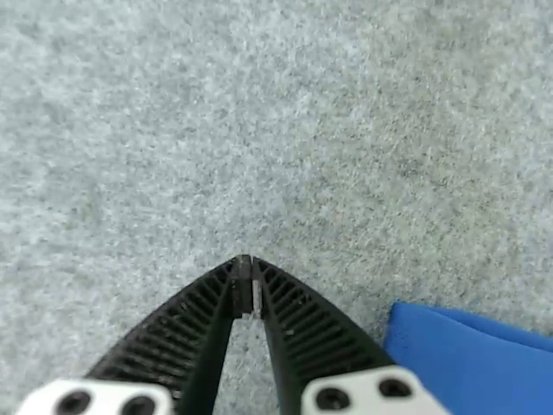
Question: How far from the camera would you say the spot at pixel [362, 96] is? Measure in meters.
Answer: 0.137 meters.

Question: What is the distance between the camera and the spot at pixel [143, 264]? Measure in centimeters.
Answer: 13.1 centimeters.

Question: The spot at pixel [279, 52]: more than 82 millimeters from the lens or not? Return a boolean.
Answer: True

